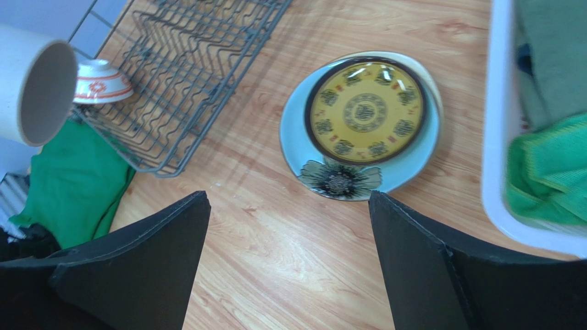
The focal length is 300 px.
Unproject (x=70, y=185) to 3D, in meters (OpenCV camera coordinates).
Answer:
(-0.434, 0.042, 0.579)

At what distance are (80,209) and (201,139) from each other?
0.28m

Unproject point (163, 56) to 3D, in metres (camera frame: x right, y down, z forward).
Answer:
(-0.263, -0.224, 0.613)

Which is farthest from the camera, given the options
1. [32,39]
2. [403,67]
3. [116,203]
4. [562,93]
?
[116,203]

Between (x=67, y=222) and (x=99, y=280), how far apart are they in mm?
627

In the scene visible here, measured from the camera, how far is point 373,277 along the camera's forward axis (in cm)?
35.1

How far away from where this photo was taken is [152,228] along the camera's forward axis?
0.10 metres

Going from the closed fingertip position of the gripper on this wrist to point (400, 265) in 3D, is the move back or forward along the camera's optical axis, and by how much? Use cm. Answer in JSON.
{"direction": "back", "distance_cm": 4.2}

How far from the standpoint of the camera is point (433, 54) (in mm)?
395

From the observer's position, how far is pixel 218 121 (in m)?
0.51

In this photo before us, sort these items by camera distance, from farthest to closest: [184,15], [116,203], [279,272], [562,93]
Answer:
[184,15], [116,203], [279,272], [562,93]

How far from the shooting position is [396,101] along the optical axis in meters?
0.37

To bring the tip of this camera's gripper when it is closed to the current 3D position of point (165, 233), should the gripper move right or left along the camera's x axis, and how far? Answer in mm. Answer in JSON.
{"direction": "left", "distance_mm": 41}

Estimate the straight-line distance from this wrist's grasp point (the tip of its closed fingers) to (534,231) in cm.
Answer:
20.2

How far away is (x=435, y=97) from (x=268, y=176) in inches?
9.64

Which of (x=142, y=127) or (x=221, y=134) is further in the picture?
(x=142, y=127)

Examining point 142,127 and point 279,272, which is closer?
point 279,272

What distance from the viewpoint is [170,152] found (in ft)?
1.63

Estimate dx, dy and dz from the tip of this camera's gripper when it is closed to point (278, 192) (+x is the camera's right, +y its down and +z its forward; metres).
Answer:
(-0.015, 0.025, 0.280)

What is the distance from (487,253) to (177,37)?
67.5cm

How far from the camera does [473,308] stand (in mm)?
65

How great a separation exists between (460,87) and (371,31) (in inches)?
6.12

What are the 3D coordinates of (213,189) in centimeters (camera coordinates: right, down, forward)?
(-12.2, 4.1, 47.5)

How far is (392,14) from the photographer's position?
0.43 meters

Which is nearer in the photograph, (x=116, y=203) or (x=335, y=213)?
(x=335, y=213)

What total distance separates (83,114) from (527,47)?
686 millimetres

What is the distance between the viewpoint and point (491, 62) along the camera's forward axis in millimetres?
265
